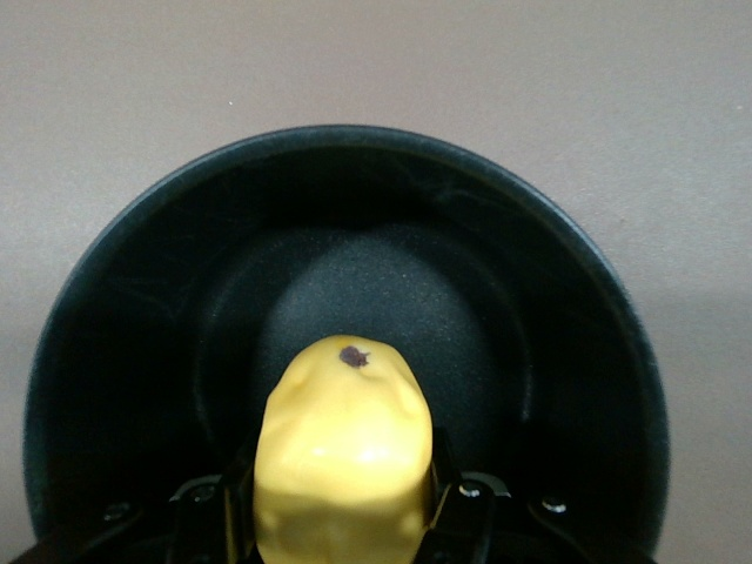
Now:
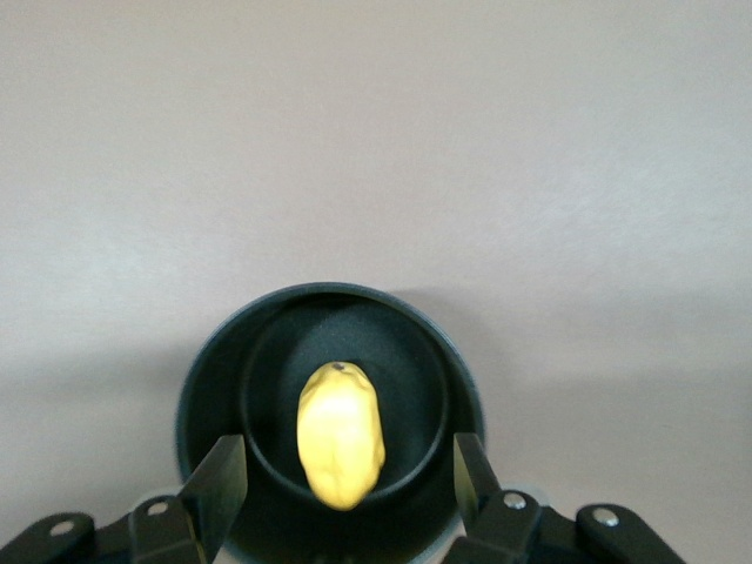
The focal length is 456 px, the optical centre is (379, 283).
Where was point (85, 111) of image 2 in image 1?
out of view
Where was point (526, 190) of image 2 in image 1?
[684, 48]
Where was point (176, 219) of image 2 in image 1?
[104, 78]
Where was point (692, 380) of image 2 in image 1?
out of view
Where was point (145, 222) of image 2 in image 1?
[53, 82]
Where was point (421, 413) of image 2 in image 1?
[489, 411]
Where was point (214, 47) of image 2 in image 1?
out of view
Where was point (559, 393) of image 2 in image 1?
[725, 388]
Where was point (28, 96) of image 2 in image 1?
out of view
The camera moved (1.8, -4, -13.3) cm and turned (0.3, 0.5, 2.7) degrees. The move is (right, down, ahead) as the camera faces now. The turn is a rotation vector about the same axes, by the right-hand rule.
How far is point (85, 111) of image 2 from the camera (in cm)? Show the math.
Match in image 1: out of view, so can't triangulate
Depth by eye ≈ 34.5 cm
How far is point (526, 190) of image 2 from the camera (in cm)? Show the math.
Match in image 1: (684, 48)
Lens distortion: small
Corrected for the turn = (684, 48) rotated by (-0.3, -0.5, -2.7) degrees = (666, 38)
Shift in y = 38 - 190 = -152 px
Pixels from centre = 38 - 283 = -245 px
Depth = (focal length · move down - pixels from centre · move ahead) / shift = (456 · (-4) - (-245) · (-13.3)) / (-152) = (-1824 - 3258.5) / (-152) = -5082.5 / (-152) = 33.4 cm
